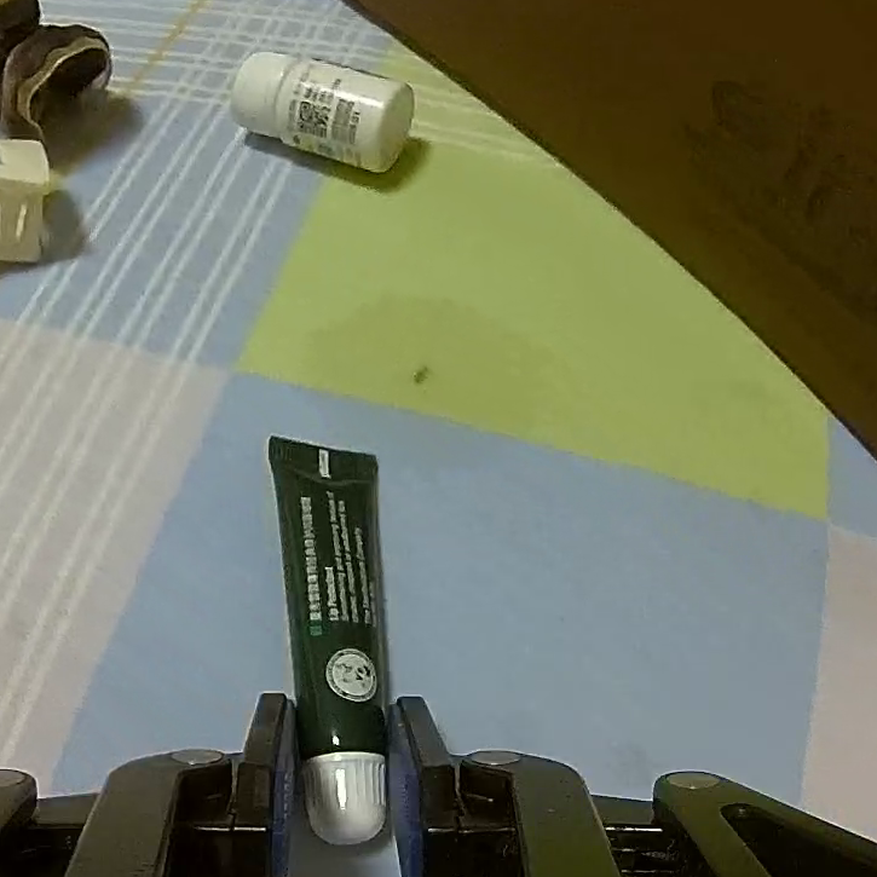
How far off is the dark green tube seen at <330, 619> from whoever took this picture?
15 cm
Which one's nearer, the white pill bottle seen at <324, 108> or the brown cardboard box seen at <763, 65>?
the brown cardboard box
